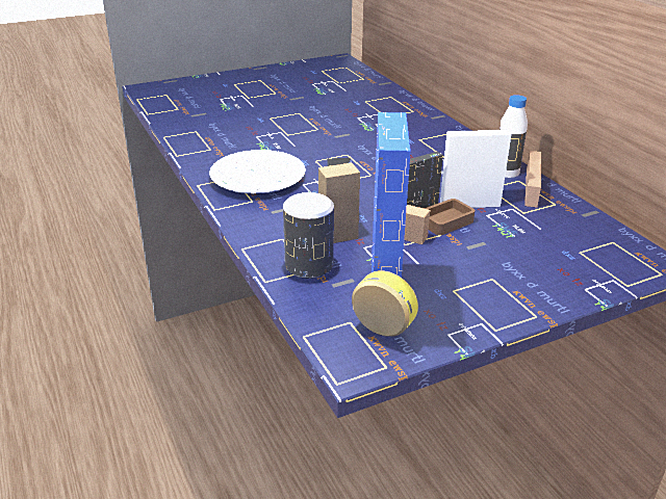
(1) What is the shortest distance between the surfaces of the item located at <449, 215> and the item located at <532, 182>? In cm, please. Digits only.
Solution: 11.1
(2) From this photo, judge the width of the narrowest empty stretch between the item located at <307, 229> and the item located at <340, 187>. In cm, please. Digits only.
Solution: 2.8
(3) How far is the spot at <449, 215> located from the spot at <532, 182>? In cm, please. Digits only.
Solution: 16.3
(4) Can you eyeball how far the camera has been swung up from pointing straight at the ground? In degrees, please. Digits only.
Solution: 57
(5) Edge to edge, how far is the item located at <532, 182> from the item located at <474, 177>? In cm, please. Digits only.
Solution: 4.4
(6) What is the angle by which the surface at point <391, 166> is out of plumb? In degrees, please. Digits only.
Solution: 0
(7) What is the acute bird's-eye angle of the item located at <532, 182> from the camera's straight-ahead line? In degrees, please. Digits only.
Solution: 14
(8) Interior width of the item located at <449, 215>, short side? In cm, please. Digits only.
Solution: 4.6
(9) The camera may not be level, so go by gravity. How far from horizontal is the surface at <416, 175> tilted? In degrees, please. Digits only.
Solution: 90
